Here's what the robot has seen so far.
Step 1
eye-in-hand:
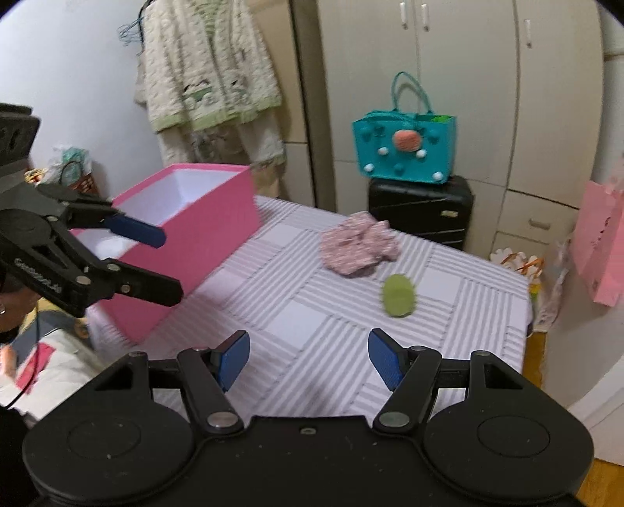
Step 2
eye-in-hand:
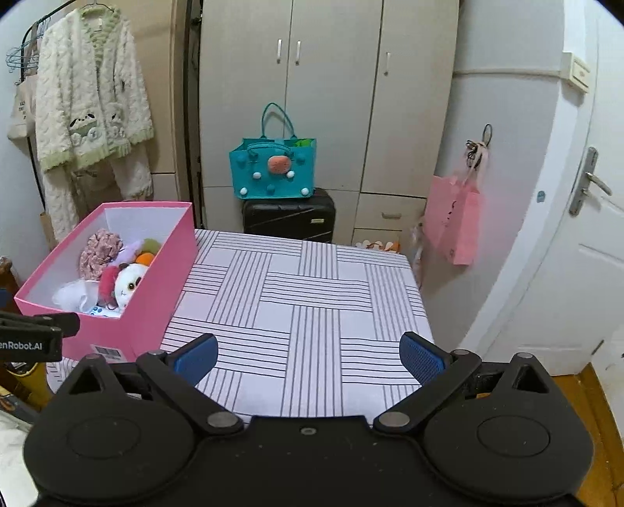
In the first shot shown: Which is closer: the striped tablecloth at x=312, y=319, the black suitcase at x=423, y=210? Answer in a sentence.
The striped tablecloth is nearer the lens.
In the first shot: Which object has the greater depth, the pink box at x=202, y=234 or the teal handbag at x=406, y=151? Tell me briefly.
The teal handbag.
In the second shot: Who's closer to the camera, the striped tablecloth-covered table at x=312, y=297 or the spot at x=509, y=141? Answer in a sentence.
That would be the striped tablecloth-covered table at x=312, y=297.
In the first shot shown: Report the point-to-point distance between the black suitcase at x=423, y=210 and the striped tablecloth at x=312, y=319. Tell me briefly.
About 684 millimetres.
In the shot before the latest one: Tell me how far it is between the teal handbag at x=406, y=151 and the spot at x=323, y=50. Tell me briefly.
Approximately 519 millimetres.
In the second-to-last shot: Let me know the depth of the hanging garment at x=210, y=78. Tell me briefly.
Around 861 millimetres.
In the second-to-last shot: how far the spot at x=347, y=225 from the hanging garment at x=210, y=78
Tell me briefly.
Close to 898 millimetres.
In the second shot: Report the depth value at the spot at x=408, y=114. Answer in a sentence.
The spot at x=408, y=114 sits about 1053 millimetres away.
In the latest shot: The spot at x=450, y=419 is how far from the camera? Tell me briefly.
51 millimetres or so.
